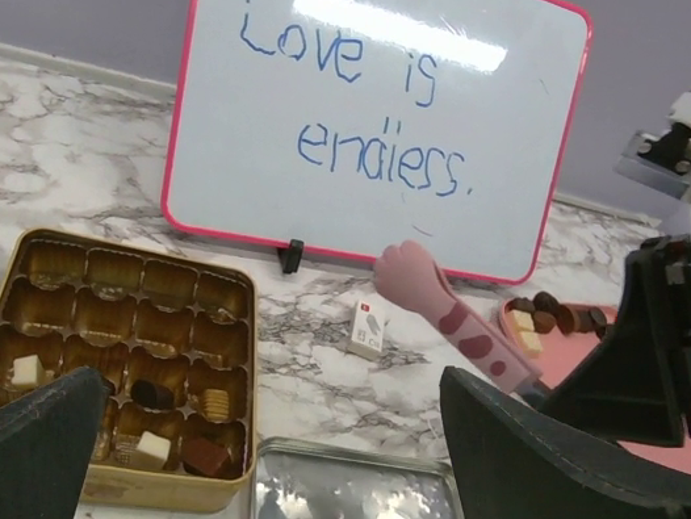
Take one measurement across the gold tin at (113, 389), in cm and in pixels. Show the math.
Physical span: about 18.8 cm
Edge pixels: (88, 500), (145, 251)
Span in pixels = sqrt((145 - 88)^2 + (500 - 251)^2) = 255 px
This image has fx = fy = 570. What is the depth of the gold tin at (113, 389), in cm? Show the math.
Depth = focal length * physical span / span in pixels = 570 * 18.8 / 255 = 42.0 cm
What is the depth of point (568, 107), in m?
0.61
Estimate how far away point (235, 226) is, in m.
0.53
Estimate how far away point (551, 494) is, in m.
0.09
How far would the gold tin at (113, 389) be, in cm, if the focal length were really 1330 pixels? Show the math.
Depth = focal length * physical span / span in pixels = 1330 * 18.8 / 255 = 98.1 cm
